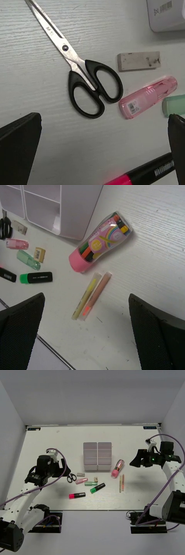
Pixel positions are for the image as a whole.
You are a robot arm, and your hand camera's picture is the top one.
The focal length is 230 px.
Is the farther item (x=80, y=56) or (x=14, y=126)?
(x=80, y=56)

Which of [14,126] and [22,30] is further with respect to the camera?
[22,30]

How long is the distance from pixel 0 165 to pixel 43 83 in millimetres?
165

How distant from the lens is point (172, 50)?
30.0 cm

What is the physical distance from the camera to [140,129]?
0.29 metres

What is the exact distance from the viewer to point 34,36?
0.26m

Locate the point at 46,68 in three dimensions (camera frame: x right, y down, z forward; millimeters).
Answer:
(-50, -27, 260)

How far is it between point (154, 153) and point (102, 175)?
0.08 meters

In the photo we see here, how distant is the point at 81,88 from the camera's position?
0.27 meters

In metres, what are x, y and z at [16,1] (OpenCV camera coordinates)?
(-0.080, -0.097, 0.248)

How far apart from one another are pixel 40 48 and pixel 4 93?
6.2 cm

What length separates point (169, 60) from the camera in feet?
0.98

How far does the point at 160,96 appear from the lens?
287 millimetres

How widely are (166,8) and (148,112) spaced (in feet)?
0.42

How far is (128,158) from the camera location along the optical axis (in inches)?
11.47

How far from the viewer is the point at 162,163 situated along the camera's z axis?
0.955ft

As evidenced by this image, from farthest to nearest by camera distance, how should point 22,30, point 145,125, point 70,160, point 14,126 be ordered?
point 145,125 > point 70,160 > point 22,30 > point 14,126
